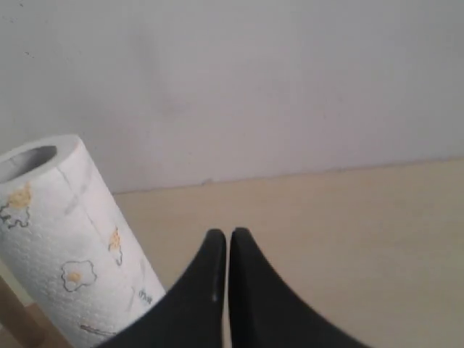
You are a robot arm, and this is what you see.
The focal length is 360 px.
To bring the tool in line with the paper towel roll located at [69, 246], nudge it left.
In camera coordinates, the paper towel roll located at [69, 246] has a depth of 23 cm.
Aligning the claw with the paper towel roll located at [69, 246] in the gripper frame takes 10 cm left and 6 cm down.
